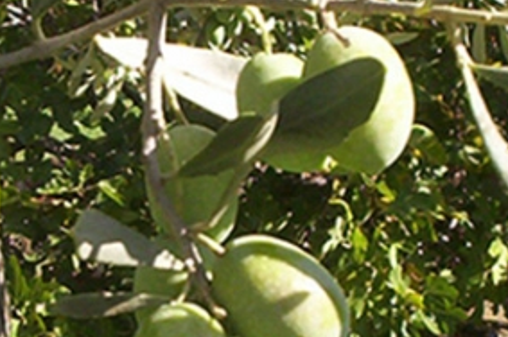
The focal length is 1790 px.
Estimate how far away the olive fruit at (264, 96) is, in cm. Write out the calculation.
Endpoints: (261, 52), (292, 172)
Actual size ≈ 2.2 cm
Size in the image = √((292 - 261)² + (172 - 52)²) = 124 px
Depth = focal length × actual size / size in the image = 1790 × 2.2 / 124 = 31.8 cm
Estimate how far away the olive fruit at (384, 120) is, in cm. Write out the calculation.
Endpoints: (340, 27), (388, 167)
Actual size ≈ 2.5 cm
Size in the image = √((388 - 340)² + (167 - 27)²) = 148 px
Depth = focal length × actual size / size in the image = 1790 × 2.5 / 148 = 30.2 cm
